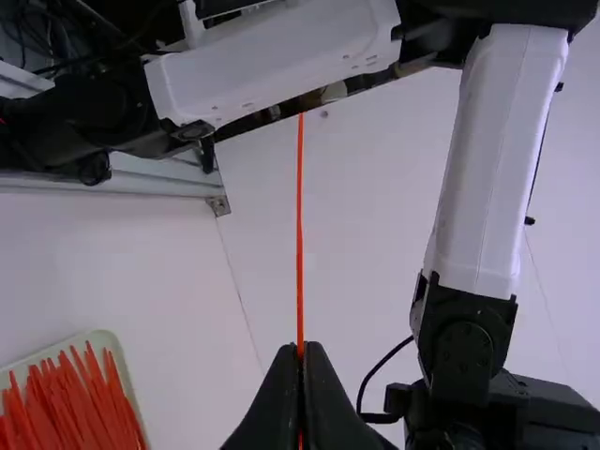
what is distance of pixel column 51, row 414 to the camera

328 millimeters

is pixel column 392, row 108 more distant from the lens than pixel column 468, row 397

yes

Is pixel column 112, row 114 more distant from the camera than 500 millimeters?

no

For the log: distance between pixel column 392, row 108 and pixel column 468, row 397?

609 millimeters

